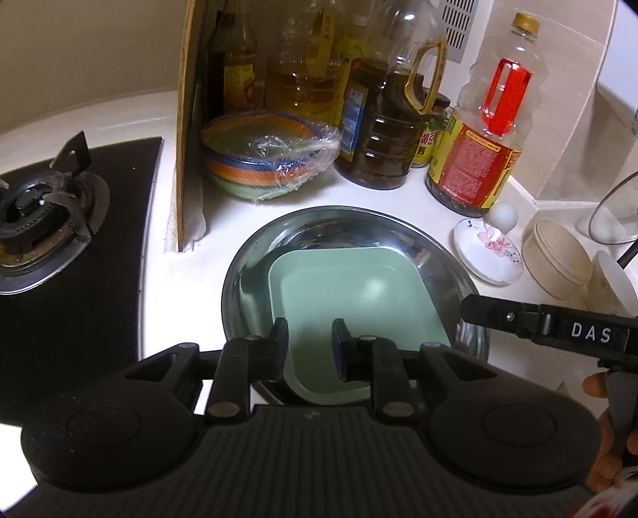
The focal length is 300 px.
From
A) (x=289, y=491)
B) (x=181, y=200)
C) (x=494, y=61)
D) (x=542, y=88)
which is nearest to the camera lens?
(x=289, y=491)

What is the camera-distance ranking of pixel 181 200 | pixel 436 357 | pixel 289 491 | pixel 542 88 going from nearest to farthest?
pixel 289 491 → pixel 436 357 → pixel 181 200 → pixel 542 88

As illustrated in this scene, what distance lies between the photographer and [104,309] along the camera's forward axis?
204 mm

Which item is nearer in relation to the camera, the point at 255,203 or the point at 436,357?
the point at 436,357

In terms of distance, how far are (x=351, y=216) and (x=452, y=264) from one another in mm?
108

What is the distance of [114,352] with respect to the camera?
18.2cm

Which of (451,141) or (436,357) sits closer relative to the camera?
(436,357)

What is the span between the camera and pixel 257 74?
1.229 feet

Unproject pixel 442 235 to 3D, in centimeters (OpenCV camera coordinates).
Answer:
(16.0, -2.0, 34.1)

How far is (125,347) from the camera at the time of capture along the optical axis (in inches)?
7.39

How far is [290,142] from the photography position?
0.887 ft

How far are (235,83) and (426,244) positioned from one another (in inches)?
11.86

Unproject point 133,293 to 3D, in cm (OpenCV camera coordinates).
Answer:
(-15.3, 3.6, 22.1)

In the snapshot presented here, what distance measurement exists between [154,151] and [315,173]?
9.73 inches

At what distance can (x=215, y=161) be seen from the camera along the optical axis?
10.97 inches

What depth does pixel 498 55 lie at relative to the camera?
0.792 ft

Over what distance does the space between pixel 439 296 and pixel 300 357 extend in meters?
0.134

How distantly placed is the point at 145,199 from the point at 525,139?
0.480 meters

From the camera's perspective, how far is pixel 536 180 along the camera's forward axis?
0.342 meters

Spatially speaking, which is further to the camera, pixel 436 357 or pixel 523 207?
pixel 523 207

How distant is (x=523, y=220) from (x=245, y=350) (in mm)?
449

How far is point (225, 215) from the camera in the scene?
30.7 cm

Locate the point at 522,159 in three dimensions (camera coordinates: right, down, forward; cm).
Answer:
(32.6, -14.3, 36.0)
